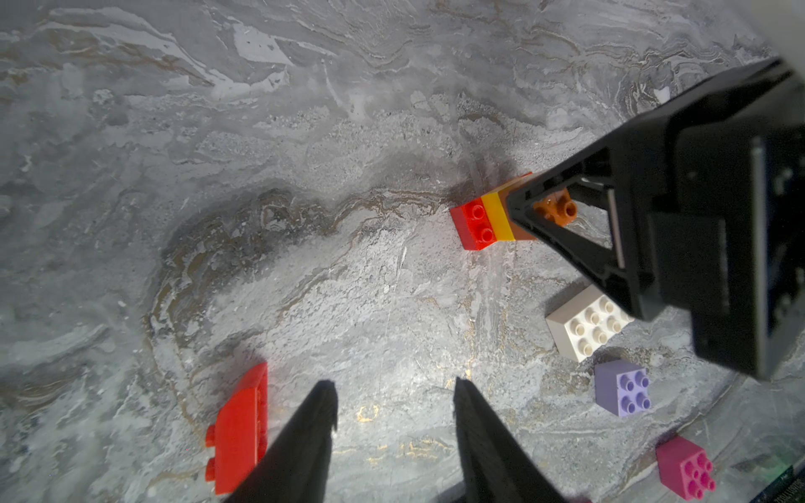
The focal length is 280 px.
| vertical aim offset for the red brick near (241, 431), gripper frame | down by 56 millimeters |
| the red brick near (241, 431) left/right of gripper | left |
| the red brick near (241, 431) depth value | 140 millimeters |
